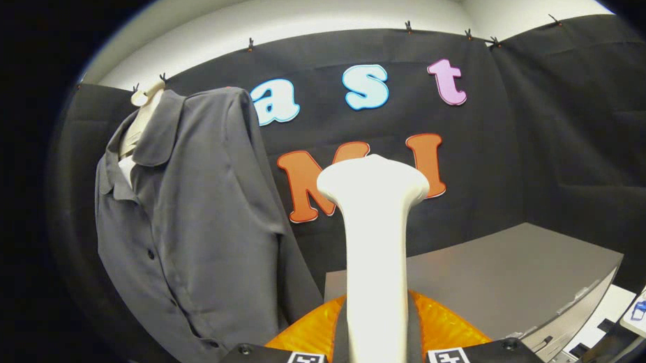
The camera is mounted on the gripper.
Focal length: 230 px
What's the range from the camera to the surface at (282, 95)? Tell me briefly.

About 0.939 m.

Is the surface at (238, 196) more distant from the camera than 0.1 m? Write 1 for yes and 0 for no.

1

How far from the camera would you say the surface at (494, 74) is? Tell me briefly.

0.882 m or so.

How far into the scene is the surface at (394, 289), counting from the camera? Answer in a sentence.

That's 0.106 m.

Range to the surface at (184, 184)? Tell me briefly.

Roughly 0.278 m from the viewpoint.

